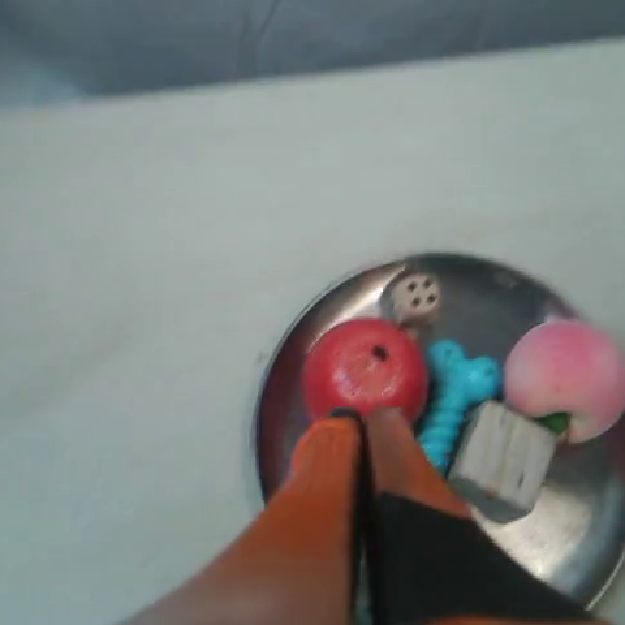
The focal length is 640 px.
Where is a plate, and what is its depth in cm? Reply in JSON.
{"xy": [583, 509], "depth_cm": 43.1}
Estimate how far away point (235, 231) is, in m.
0.503
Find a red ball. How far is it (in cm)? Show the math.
Location: (365, 369)
Edge pixels: (304, 366), (427, 370)
Apparent size = √((427 - 304)² + (370 - 366)²) = 123 px
Real size ≈ 7.9 cm
Distance from the camera = focal length × real size / apparent size = 640 × 7.9 / 123 = 41.1 cm
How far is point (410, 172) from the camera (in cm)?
54.9
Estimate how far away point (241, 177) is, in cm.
52.7
